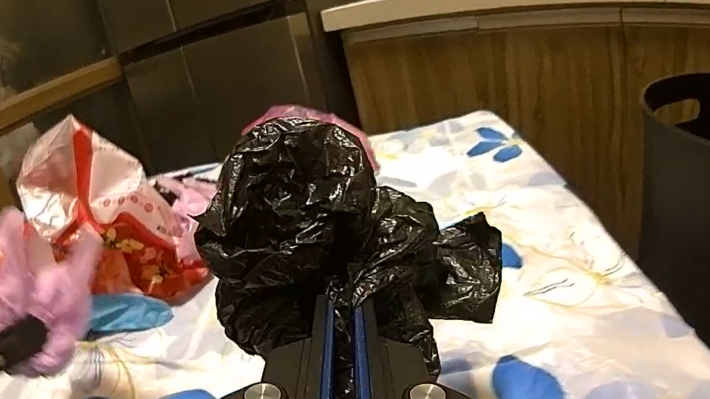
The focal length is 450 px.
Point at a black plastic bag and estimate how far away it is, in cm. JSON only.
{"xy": [301, 222], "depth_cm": 12.5}
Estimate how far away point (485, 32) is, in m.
0.82
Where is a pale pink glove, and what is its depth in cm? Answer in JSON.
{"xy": [29, 282], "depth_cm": 18.1}
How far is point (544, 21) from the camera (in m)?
0.74
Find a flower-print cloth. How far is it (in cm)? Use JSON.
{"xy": [600, 329], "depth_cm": 20.1}
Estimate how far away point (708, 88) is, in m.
0.31
